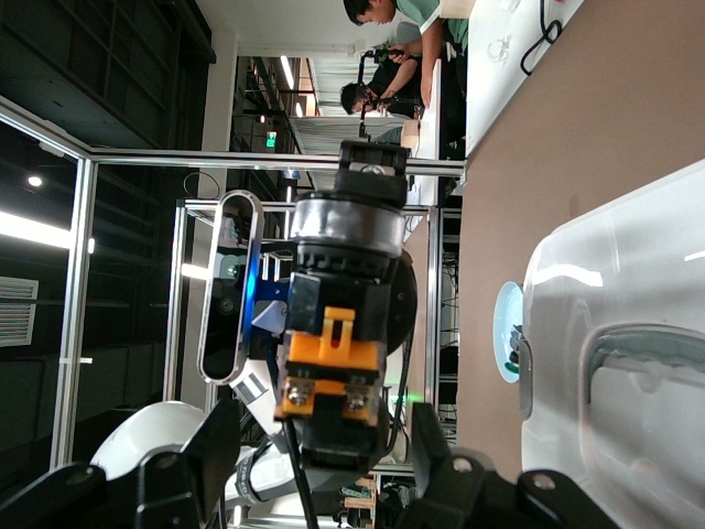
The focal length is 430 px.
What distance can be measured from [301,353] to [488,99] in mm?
1088

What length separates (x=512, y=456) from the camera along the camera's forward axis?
0.801 m

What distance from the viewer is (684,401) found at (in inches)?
7.06

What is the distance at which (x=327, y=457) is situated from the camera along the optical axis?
0.520 ft

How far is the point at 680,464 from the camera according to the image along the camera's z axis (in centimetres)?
18.1

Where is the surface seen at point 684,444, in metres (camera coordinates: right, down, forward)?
(0.139, 0.075, 0.179)

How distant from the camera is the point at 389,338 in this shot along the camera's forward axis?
0.628 ft

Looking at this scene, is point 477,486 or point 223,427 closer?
point 477,486

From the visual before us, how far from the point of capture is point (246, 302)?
24.9 centimetres

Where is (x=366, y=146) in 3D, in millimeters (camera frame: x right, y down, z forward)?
(5, -51, 181)

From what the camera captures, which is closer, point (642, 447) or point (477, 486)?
point (477, 486)

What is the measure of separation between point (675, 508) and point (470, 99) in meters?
1.247

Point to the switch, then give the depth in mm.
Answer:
(331, 353), 135 mm

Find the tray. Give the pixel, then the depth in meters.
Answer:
(616, 332), 0.229 meters

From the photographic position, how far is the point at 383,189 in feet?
0.471

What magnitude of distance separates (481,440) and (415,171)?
77.0cm

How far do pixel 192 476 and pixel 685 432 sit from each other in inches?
7.66

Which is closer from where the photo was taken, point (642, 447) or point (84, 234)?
point (642, 447)

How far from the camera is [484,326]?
1.029 metres
